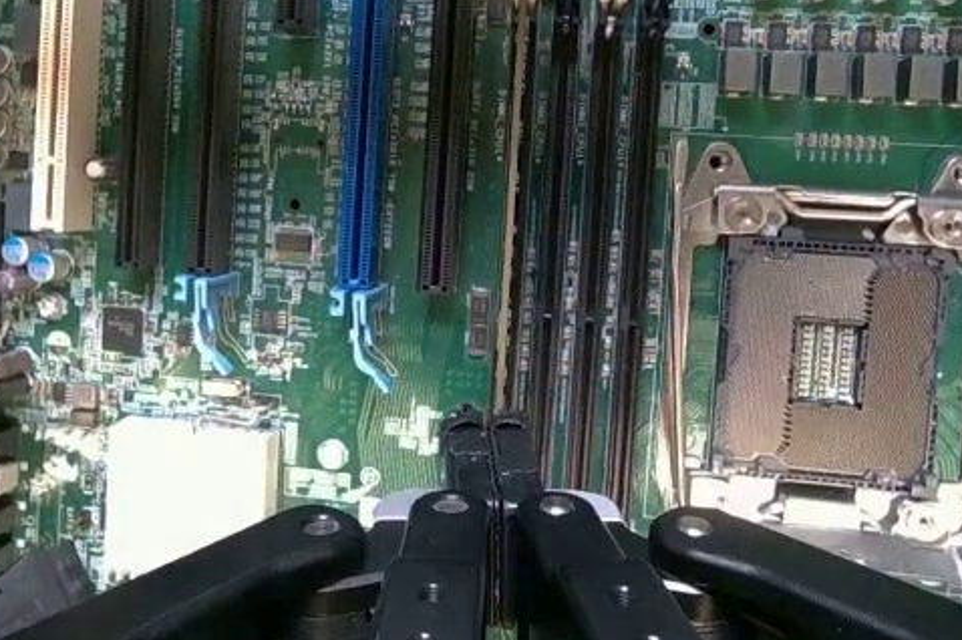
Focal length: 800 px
The real width of the empty processor socket is roughly 4.9 centimetres.
From the viewpoint of this photo, the thin strip is 18.5 centimetres away.
The 3D distance between the empty processor socket at column 826, row 353 and the thin strip at column 512, row 210 comes to 8.5 centimetres.
